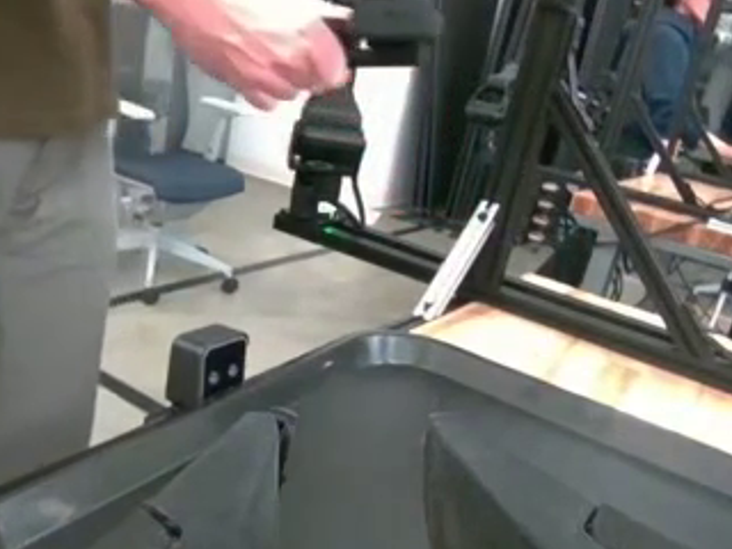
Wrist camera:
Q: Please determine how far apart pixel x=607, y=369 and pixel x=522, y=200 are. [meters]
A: Roughly 0.197 m.
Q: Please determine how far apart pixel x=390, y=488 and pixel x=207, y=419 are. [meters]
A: Roughly 0.113 m.
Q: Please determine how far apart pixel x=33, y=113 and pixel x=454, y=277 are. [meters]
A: Roughly 0.418 m.
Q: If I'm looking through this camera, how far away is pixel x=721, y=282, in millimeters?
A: Roughly 1713 mm.
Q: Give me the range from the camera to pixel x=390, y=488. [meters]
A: Roughly 0.424 m.
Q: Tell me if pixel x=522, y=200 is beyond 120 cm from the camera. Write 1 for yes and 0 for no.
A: 0
